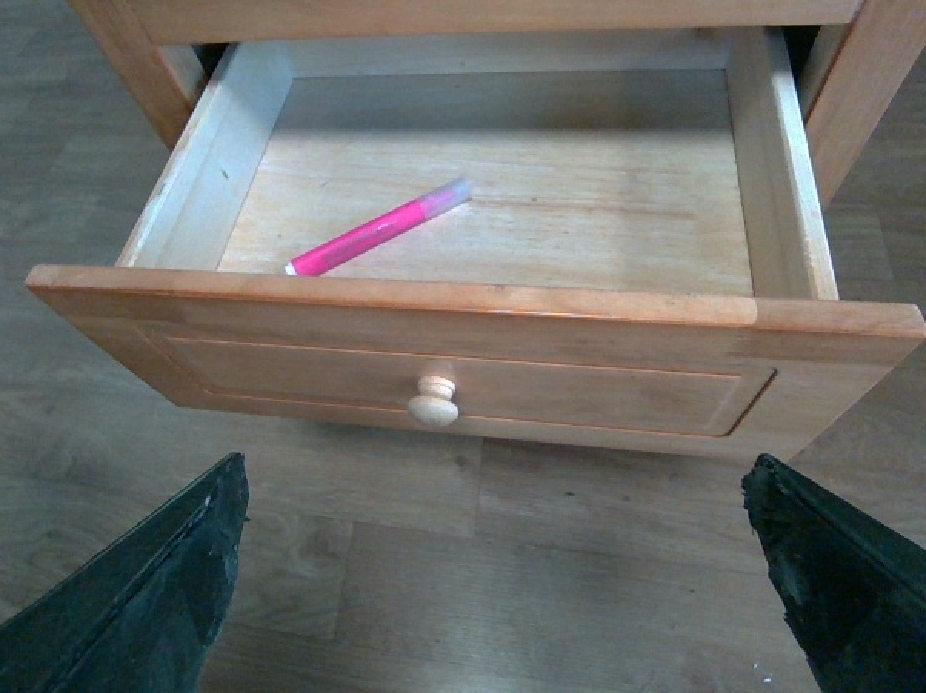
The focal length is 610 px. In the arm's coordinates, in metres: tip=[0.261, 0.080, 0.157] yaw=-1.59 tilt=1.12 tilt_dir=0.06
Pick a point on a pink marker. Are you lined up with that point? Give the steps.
Pink marker: pixel (380, 231)
Where the gripper would land, going straight down: (537, 689)
Gap right in the image ≈ -0.072 m
Gap up in the image ≈ 0.229 m
Image right, in the arm's axes = (cos(yaw), sin(yaw)) = (cos(-1.59), sin(-1.59)) = (-0.019, -1.000)
Image up, in the arm's axes = (-sin(yaw), cos(yaw)) = (1.000, -0.019)
Move = gap right × image right + gap up × image up = -0.072 × (-0.019, -1.000) + 0.229 × (1.000, -0.019) = (0.230, 0.068) m
Target = tip + move = (0.261, 0.080) + (0.230, 0.068) = (0.491, 0.148) m
Distance to move = √(0.230² + 0.068²) = 0.240 m
Lined up (within 0.02 m)? 0.240 ≥ 0.02, so no
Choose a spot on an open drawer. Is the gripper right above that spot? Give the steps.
Open drawer: pixel (603, 378)
Where the gripper would land, going straight down: (537, 689)
Gap right in the image ≈ 0.043 m
Gap up in the image ≈ 0.095 m
Image right, in the arm's axes = (cos(yaw), sin(yaw)) = (cos(-1.59), sin(-1.59)) = (-0.019, -1.000)
Image up, in the arm's axes = (-sin(yaw), cos(yaw)) = (1.000, -0.019)
Move = gap right × image right + gap up × image up = 0.043 × (-0.019, -1.000) + 0.095 × (1.000, -0.019) = (0.094, -0.045) m
Target = tip + move = (0.261, 0.080) + (0.094, -0.045) = (0.355, 0.035) m
Distance to move = √(0.094² + (-0.045)²) = 0.104 m
Lined up (within 0.02 m)? 0.104 ≥ 0.02, so no
